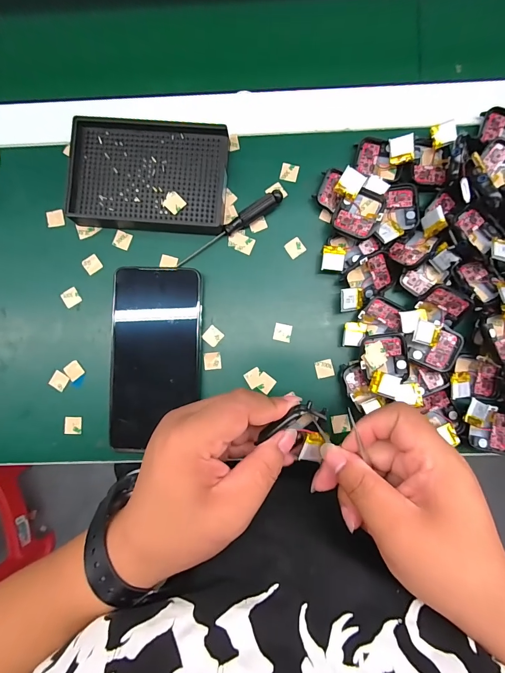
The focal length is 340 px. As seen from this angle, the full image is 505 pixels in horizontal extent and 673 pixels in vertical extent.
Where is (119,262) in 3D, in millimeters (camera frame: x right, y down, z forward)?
(-123, -69, 311)

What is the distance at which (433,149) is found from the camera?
29.9 cm

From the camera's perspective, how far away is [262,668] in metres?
0.17

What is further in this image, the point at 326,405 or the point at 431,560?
the point at 326,405

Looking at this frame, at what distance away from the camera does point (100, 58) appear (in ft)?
3.10

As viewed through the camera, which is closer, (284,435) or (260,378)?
(284,435)

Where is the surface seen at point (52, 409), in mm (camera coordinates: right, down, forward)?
(-182, 67, 307)

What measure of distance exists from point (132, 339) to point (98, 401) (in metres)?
0.07

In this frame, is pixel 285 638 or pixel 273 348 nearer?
pixel 285 638

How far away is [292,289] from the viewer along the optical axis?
1.017 feet

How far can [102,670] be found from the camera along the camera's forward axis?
166 mm

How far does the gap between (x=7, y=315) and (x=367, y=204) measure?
345 millimetres

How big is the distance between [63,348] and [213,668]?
26.2 cm

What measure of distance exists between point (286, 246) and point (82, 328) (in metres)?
0.20

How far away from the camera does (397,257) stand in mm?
293

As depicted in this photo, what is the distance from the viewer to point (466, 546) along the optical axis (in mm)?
181

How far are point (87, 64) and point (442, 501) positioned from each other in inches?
49.67

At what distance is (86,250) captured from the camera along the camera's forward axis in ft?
1.04

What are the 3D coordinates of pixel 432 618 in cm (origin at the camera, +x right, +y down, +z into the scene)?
(10.8, 17.0, 20.3)

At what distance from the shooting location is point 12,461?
0.31 m

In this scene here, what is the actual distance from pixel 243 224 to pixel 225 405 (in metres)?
0.18
